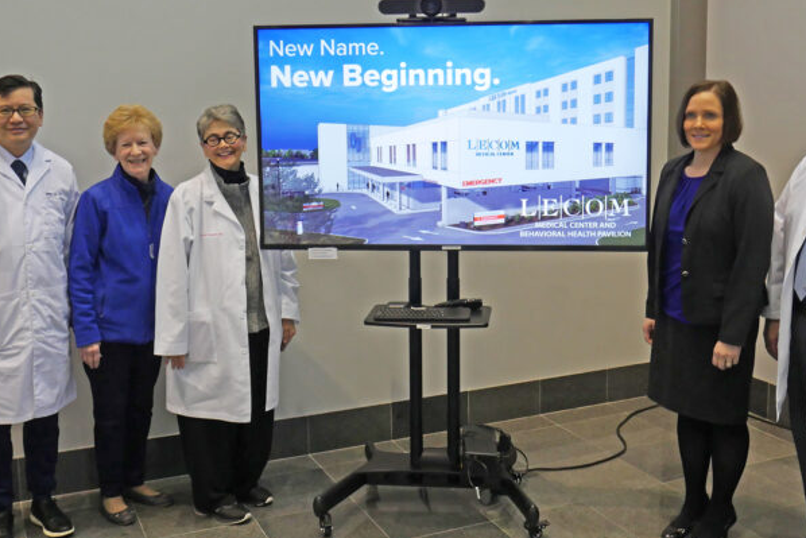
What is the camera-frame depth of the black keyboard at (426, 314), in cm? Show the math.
Edge pixels: (371, 313), (470, 316)
Physical size parallel to the image plane ≈ 34.4 cm
Size in the image = √((470 − 371)² + (316 − 313)²) = 99 px
Focal length ≈ 900 px
Distance from the camera = focal length × physical size / size in the image = 900 × 34.4 / 99 = 312.7 cm
